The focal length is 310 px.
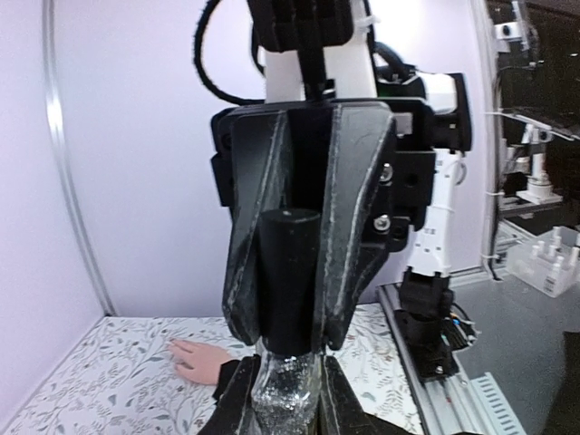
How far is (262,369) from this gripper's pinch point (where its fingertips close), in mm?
24

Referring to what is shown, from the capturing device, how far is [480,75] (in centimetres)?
54.3

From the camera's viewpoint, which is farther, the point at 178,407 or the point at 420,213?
the point at 178,407

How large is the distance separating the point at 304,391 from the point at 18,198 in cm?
73.6

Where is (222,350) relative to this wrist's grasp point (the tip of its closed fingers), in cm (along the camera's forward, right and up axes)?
(42.5, -11.8, -19.8)

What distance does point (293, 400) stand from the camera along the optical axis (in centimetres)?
6.5

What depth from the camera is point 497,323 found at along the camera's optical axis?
18.57 inches

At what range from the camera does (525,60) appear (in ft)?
1.52

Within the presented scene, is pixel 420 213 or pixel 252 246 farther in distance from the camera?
pixel 420 213

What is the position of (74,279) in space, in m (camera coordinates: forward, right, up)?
(0.656, -0.547, -0.171)

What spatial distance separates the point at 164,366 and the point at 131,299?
307 millimetres

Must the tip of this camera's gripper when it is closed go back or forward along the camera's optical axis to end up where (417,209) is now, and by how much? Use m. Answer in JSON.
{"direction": "forward", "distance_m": 0.039}

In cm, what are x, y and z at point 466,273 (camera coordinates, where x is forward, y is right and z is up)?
(66.2, 44.0, -14.7)

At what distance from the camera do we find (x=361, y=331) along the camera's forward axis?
0.55 meters

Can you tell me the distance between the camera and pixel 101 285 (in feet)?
2.40

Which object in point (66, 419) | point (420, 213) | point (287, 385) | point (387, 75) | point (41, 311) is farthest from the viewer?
point (41, 311)

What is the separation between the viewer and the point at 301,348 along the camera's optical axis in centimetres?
7.1

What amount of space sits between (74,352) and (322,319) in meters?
0.76

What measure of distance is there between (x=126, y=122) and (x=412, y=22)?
665 millimetres

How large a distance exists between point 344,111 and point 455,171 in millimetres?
386

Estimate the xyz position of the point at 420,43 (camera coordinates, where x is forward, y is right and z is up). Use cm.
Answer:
(53.9, 28.1, 35.5)

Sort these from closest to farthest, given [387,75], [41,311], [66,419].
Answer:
[387,75]
[66,419]
[41,311]

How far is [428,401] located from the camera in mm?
358

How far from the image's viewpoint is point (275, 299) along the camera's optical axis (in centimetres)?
7.0

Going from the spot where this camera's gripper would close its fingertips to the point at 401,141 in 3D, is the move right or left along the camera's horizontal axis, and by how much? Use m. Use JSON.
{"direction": "right", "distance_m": 0.049}

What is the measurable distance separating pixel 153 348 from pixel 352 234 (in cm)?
64.6
